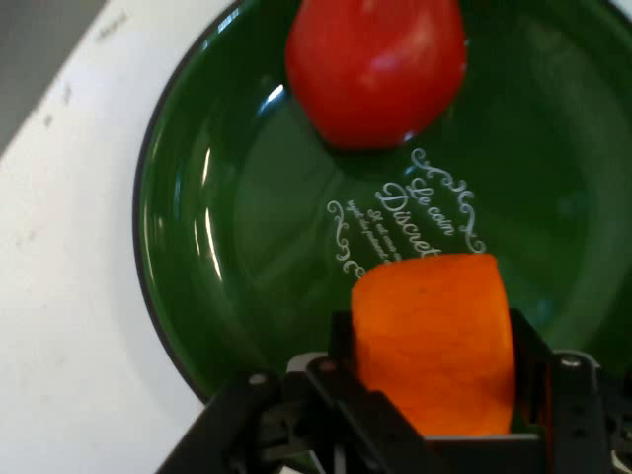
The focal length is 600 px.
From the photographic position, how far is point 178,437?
0.892ft

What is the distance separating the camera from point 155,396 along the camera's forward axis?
0.904 feet

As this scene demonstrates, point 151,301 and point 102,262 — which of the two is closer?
point 151,301

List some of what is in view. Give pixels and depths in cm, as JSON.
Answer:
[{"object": "orange fruit", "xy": [434, 341], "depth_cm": 15.6}, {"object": "green plate", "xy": [218, 236], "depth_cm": 26.8}, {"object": "red tomato", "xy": [375, 64], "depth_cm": 20.9}]

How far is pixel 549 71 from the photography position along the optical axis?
247 mm

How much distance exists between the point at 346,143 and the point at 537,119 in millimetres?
82

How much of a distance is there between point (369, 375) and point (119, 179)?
0.599 ft

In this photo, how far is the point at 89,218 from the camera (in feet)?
0.951

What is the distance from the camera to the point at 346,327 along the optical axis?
0.172 metres

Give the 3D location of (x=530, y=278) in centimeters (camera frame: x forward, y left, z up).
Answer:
(25.1, -8.9, -1.8)

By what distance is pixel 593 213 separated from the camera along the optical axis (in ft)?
0.806

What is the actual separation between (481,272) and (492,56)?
0.126 meters

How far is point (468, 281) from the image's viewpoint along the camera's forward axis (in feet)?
0.542

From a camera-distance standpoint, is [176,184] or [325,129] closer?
[325,129]

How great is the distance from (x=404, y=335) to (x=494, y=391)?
2.6cm

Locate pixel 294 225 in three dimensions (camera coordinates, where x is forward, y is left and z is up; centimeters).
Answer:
(26.8, 1.0, 0.5)

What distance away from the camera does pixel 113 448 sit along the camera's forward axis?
0.905ft

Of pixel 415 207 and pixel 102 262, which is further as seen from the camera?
pixel 102 262
